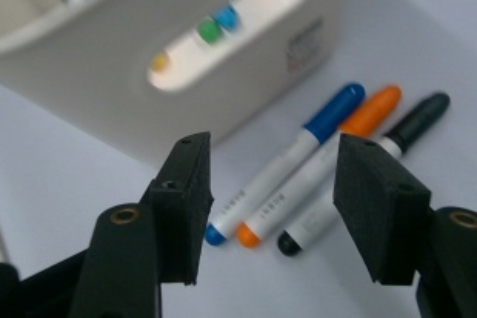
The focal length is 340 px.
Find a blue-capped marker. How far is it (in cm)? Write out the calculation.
Position in the image: (285, 169)
Endpoints: (208, 241), (361, 86)
Size in pixels = √((361 - 208)² + (241 - 86)²) = 218 px
Physical size ≈ 13.5 cm
Depth = focal length × physical size / size in pixels = 340 × 13.5 / 218 = 21.1 cm
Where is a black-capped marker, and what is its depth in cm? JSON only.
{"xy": [410, 129], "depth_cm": 19.7}
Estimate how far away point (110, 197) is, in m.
0.230
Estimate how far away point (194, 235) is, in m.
0.079
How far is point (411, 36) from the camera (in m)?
0.234
